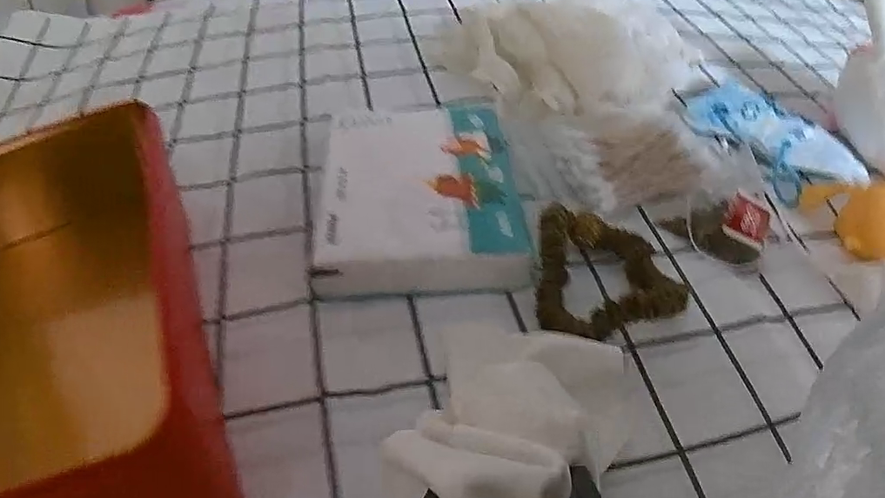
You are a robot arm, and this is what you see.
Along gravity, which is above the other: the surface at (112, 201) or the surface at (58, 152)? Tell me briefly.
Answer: The surface at (58, 152) is higher.
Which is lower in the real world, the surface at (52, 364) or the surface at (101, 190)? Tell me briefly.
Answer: The surface at (52, 364) is lower.
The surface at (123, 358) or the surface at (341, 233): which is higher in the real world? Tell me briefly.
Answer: The surface at (341, 233) is higher.
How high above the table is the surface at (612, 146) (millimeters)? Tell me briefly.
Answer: Its height is 19 mm.
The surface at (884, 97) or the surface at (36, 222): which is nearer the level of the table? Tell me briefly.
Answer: The surface at (36, 222) is lower.
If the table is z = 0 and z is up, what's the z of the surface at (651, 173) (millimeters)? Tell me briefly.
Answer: It's 15 mm up.
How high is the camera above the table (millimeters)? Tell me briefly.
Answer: It's 184 mm up.
